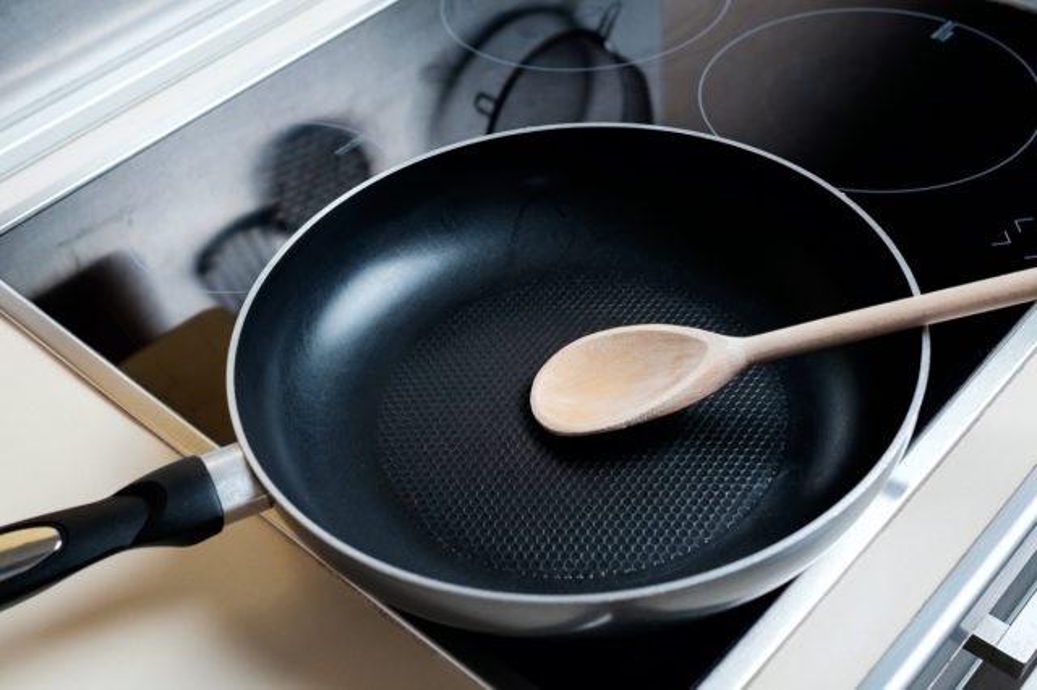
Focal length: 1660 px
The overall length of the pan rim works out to 24.2 cm.
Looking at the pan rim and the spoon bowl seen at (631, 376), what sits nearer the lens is the pan rim.
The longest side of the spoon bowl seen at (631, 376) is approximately 9.4 cm.
